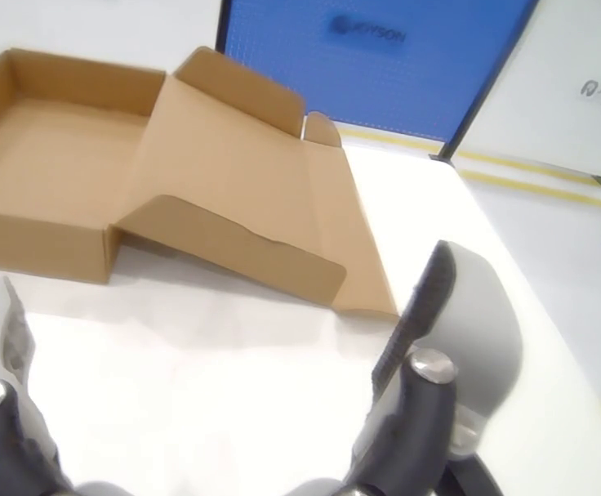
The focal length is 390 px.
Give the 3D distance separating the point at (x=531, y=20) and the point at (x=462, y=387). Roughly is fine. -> about 9 ft
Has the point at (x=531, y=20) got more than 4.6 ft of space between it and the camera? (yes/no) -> yes
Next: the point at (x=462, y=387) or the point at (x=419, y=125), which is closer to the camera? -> the point at (x=462, y=387)
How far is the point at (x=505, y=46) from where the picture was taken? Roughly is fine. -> about 8 ft
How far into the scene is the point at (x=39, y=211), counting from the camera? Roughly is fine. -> about 1 ft
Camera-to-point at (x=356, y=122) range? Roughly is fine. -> about 8 ft
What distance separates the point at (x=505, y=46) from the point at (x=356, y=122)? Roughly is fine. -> about 3 ft
